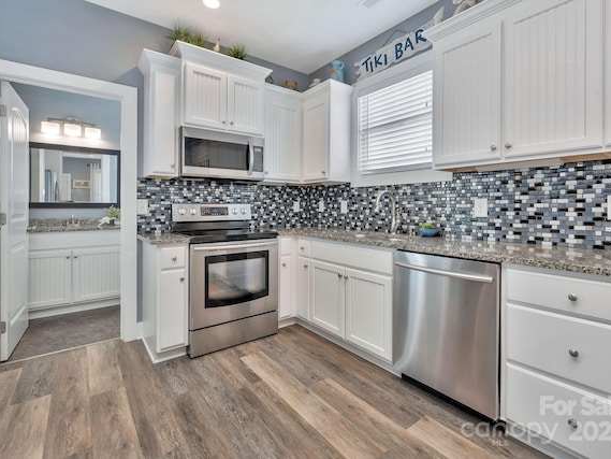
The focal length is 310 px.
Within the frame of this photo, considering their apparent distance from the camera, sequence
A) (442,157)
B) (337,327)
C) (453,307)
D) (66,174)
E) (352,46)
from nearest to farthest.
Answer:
(453,307) → (442,157) → (337,327) → (352,46) → (66,174)

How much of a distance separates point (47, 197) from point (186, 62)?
2446mm

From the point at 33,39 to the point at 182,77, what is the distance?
3.31 feet

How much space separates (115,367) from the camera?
88.2 inches

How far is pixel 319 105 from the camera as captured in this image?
3.14 metres

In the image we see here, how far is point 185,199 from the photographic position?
9.50 ft

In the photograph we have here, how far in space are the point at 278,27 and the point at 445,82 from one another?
1.60 metres

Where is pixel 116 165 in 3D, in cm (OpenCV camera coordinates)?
(-238, -81, 394)

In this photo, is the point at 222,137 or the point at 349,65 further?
the point at 349,65

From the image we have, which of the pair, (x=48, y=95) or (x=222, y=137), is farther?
(x=48, y=95)

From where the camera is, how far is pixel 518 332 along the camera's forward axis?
1477mm

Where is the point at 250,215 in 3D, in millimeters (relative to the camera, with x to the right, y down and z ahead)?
(-575, -146, 3283)

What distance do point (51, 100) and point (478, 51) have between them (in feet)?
14.1

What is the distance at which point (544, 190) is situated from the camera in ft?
6.21

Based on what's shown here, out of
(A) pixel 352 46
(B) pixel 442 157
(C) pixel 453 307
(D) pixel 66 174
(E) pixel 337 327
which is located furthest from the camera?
(D) pixel 66 174

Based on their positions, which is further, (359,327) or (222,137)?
(222,137)

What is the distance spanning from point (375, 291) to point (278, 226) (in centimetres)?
162

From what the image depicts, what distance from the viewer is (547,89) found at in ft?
5.36

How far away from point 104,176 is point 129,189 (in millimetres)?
1642

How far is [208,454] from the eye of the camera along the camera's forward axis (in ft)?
4.73

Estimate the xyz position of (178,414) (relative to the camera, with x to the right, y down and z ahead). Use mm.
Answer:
(-696, 1016, 1717)

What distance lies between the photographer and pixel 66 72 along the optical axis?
2.37 meters

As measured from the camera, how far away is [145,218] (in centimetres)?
273
